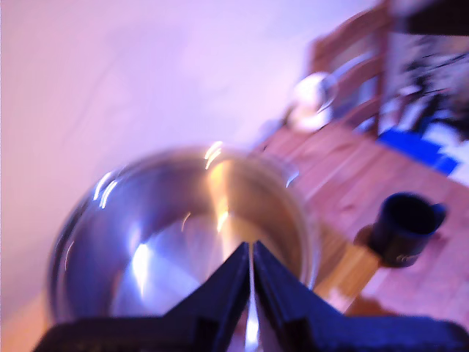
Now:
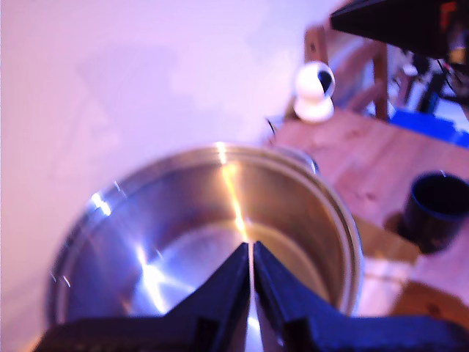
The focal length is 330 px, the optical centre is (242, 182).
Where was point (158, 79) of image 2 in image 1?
[165, 78]
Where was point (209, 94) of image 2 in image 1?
[211, 96]
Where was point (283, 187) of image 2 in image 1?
[264, 193]
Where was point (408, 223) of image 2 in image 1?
[377, 237]
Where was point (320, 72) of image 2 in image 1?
[318, 86]
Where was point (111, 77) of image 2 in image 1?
[122, 72]
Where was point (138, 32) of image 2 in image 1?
[152, 34]
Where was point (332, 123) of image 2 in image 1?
[322, 135]
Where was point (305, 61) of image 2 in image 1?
[309, 72]
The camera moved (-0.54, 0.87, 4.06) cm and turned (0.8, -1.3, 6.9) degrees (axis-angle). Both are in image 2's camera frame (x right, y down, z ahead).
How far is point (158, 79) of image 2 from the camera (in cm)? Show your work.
Same point in image 1: (165, 78)
Lens distortion: small
With the camera's turn undone = (165, 78) rotated by (-0.8, 1.3, -6.9) degrees = (162, 93)
Parallax in y = 93 - 79 = 14 px
Pixels from centre = 93 - 182 = -89 px
Depth = (focal length · move down - pixels from centre · move ahead) / parallax = (330 · 0.87 - (-89) · 4.06) / 14 = (287.1 - (-361.34)) / 14 = 648.44 / 14 = 46.3 cm
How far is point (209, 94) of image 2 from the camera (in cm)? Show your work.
Same point in image 1: (211, 96)
Lens distortion: small
With the camera's turn undone = (211, 96) rotated by (-0.8, 1.3, -6.9) degrees = (209, 105)
Parallax in y = 105 - 94 = 11 px
Pixels from centre = 105 - 182 = -77 px
Depth = (focal length · move down - pixels from centre · move ahead) / parallax = (330 · 0.87 - (-77) · 4.06) / 11 = (287.1 - (-312.62)) / 11 = 599.72 / 11 = 54.5 cm
